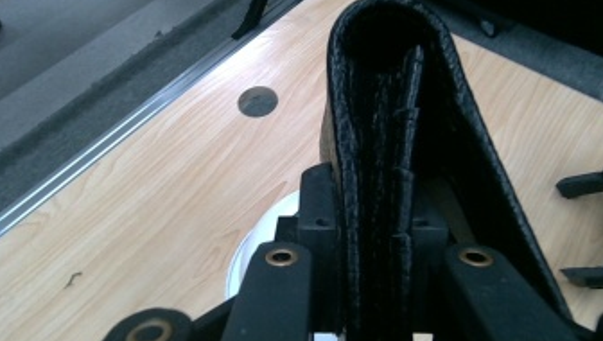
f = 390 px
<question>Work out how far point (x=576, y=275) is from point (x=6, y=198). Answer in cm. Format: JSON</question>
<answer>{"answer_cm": 138.2}</answer>
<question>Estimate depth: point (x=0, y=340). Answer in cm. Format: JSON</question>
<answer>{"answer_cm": 35.5}</answer>
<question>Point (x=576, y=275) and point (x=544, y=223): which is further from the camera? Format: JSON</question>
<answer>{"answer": "point (x=544, y=223)"}</answer>
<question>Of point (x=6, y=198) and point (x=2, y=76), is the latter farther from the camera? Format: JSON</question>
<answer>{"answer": true}</answer>
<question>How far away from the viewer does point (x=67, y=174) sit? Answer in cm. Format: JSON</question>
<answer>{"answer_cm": 117.6}</answer>
